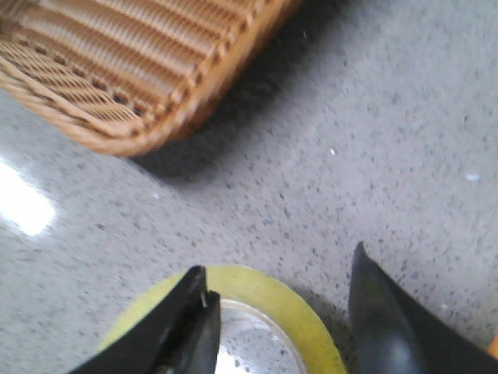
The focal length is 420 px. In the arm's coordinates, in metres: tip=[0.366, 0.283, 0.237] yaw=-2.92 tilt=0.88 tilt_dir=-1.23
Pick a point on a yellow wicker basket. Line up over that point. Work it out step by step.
Yellow wicker basket: at (125, 63)
Going straight down, the gripper lands at: (307, 334)
Offset right in the picture: about -0.119 m
Offset up in the picture: about 0.184 m
Picture right, in the arm's axes = (cos(yaw), sin(yaw)) = (cos(-2.92), sin(-2.92)) = (-0.976, -0.220)
Picture up, in the arm's axes = (-sin(yaw), cos(yaw)) = (0.220, -0.976)
Move = offset right * picture right + offset up * picture up = -0.119 * (-0.976, -0.220) + 0.184 * (0.220, -0.976) = (0.157, -0.153) m
New position = tip + move = (0.366, 0.283) + (0.157, -0.153) = (0.523, 0.130) m
Length of the move = sqrt(0.157^2 + (-0.153)^2) = 0.219 m
Already lined up (within 0.02 m)? 0.219 >= 0.02, so no
